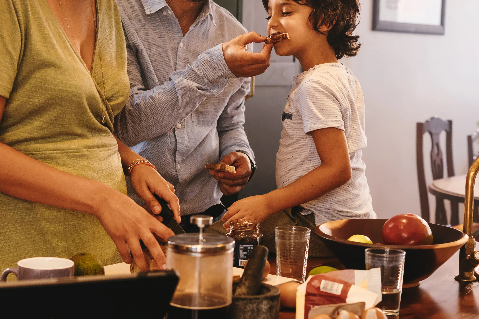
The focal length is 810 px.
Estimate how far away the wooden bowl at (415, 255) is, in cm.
157.2
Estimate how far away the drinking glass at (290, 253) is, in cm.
152.6
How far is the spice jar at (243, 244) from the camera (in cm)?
154.3
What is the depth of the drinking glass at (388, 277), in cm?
139.4
